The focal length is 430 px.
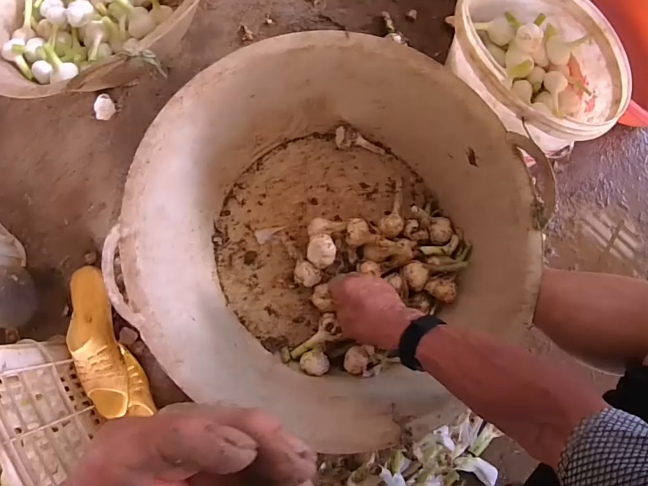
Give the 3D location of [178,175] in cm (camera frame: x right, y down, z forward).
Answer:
(-20.0, -9.3, 56.2)

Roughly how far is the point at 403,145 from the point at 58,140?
0.62 meters

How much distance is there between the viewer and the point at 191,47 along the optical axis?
70.3 cm

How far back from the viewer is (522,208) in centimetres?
51.6

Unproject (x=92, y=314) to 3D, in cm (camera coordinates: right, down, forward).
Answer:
(-36.0, 12.1, 60.0)

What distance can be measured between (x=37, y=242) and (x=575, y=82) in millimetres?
973

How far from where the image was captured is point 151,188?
0.52 m

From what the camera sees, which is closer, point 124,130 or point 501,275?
point 501,275

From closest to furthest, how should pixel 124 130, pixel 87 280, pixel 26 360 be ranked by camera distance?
pixel 26 360
pixel 87 280
pixel 124 130

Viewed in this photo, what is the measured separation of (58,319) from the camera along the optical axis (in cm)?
62.4

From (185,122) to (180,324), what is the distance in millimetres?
268

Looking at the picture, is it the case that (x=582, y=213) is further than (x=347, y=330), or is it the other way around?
(x=582, y=213)

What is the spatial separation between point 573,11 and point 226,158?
598 mm

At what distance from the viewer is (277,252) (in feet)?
2.15

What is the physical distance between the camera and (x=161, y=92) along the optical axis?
693mm

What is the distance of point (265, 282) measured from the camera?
0.65 meters

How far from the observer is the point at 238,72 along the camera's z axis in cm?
53.6

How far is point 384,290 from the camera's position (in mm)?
519

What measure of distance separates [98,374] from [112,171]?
13.69 inches

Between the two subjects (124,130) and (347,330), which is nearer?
(347,330)

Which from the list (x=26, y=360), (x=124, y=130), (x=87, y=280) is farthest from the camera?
(x=124, y=130)

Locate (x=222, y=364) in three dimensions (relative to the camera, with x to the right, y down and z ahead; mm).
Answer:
(-128, 160, 533)

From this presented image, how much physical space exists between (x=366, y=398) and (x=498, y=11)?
2.004 ft
